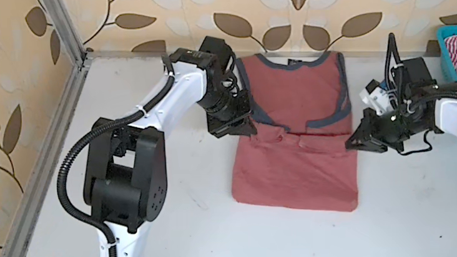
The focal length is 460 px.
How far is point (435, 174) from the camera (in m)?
1.003
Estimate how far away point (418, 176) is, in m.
0.998
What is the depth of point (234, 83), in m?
0.896
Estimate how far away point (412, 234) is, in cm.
92.2
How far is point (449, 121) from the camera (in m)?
0.691
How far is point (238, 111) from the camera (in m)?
0.889
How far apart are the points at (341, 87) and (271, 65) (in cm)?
19.0
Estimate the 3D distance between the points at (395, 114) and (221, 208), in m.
0.400
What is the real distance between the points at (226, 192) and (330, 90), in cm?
36.8
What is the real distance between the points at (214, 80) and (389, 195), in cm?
45.8
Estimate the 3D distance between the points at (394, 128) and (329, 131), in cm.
23.3
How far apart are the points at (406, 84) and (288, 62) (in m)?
0.451
